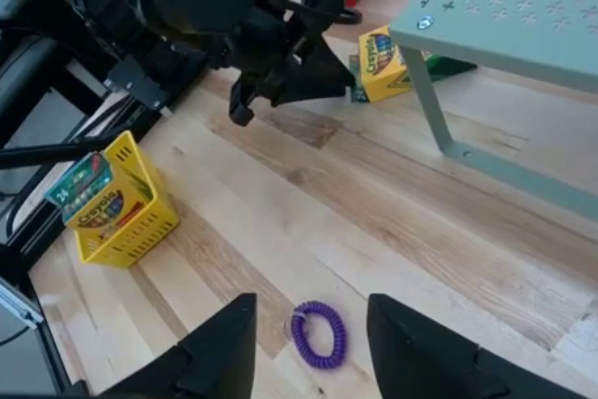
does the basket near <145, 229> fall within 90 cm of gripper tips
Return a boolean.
True

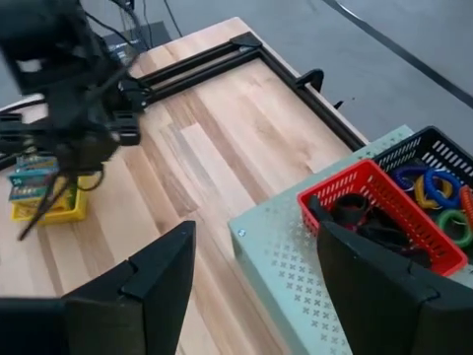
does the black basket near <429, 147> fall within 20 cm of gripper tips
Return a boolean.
False

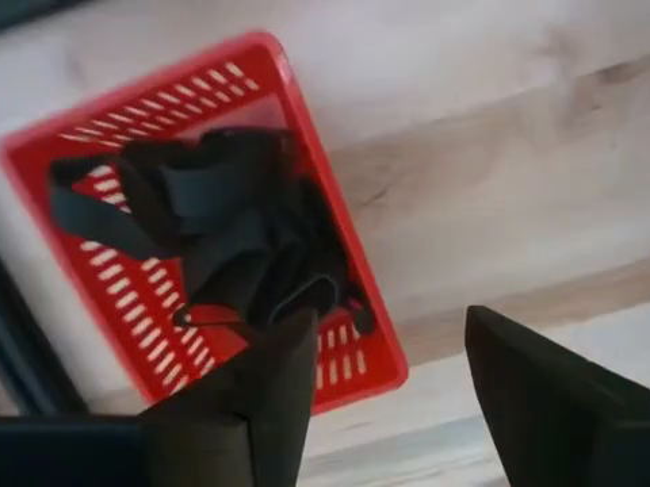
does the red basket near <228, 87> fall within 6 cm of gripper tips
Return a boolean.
False

